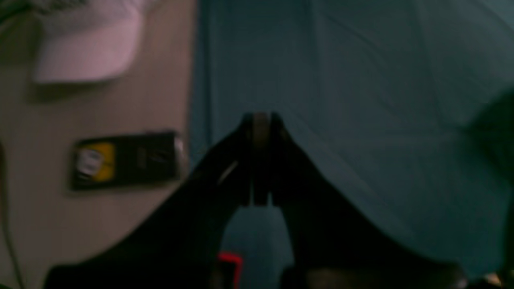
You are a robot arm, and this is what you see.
Input: Estimate how far from the lens the teal cloth is.
Output: 26.9 cm
Input: Give me the range from the camera to the yellow-black label.
Output: 27.5 cm
Input: Wider than 9 cm? I mean the yellow-black label. Return a boolean.
Output: False
Input: I want to know how far the teal cloth seen at (381, 100) is from the yellow-black label seen at (124, 161).
Output: 33.0 cm
